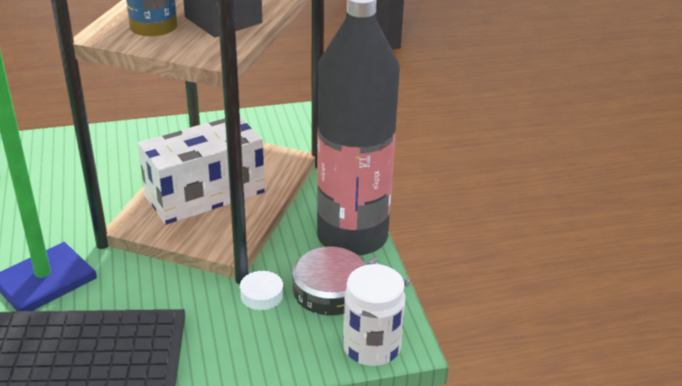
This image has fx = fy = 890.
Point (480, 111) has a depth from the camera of 261 cm.
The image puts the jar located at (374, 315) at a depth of 87 cm.
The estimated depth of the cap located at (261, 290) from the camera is 98 cm.
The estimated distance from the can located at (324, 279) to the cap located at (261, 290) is 7 cm.
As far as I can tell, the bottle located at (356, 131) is 95 cm from the camera.
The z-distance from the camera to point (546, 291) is 198 cm.
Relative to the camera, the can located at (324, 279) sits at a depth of 97 cm.
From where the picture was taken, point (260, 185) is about 112 cm away.
